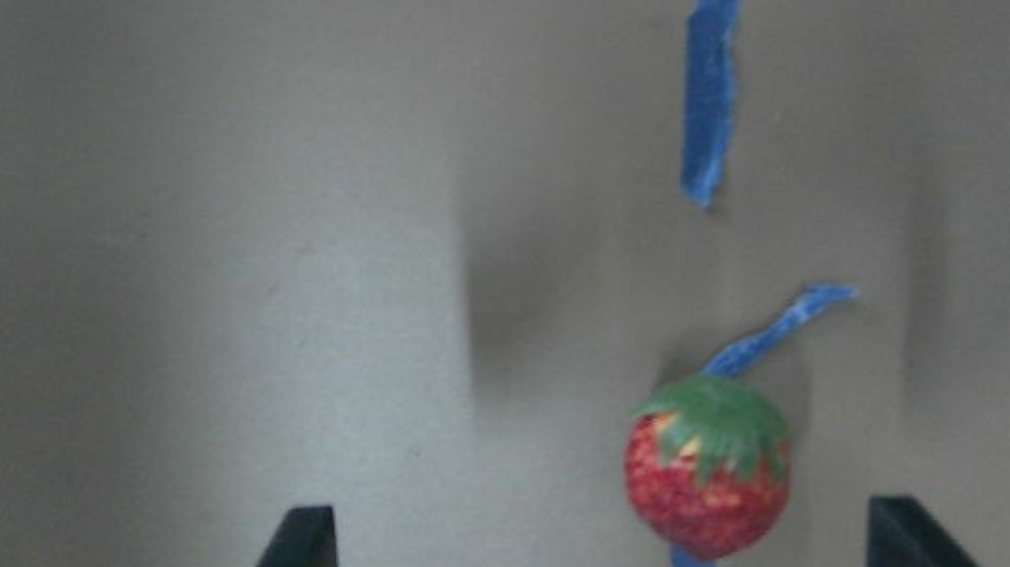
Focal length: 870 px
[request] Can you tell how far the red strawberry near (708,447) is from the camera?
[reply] 15 centimeters.
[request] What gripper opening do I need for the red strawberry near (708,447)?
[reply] 3 centimeters.
